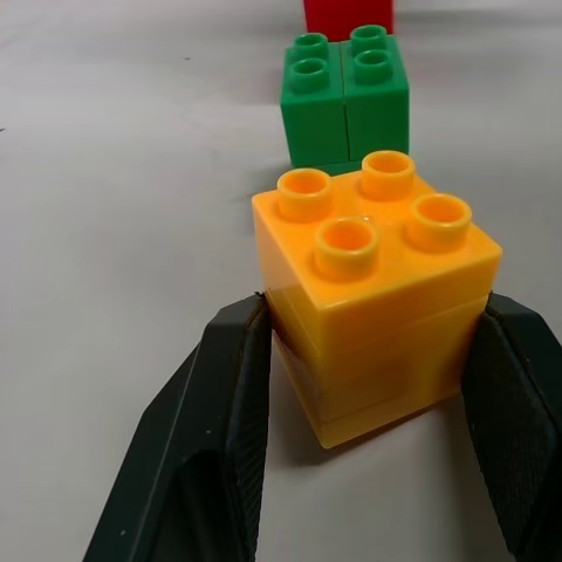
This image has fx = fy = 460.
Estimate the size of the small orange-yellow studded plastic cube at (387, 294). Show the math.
True size ≈ 5.0 cm
Edge pixels: (338, 175), (433, 403)
Apparent size = √((433 − 338)² + (403 − 175)²) = 247 px
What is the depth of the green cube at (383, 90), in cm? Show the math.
True size ≈ 1.7 cm
Edge pixels: (344, 94), (408, 89)
Apparent size = √((408 − 344)² + (94 − 89)²) = 64 px
Depth = focal length × true size / apparent size = 460 × 1.7 / 64 = 12.2 cm
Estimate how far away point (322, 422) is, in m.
0.089
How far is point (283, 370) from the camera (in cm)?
10.1
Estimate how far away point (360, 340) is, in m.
0.075
